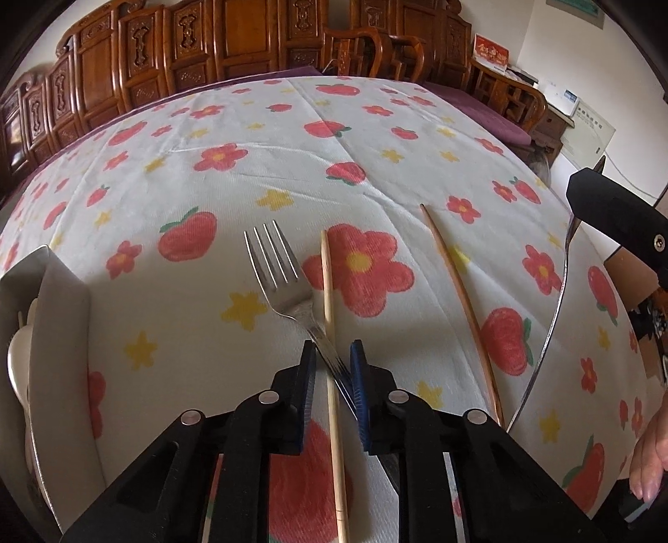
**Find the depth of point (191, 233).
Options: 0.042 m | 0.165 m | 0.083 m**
0.165 m

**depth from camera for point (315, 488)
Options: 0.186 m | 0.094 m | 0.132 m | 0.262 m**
0.094 m

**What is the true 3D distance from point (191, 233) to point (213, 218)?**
0.020 m

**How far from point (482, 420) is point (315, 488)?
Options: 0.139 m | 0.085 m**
0.085 m

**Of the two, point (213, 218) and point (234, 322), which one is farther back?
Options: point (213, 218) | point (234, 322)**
point (213, 218)

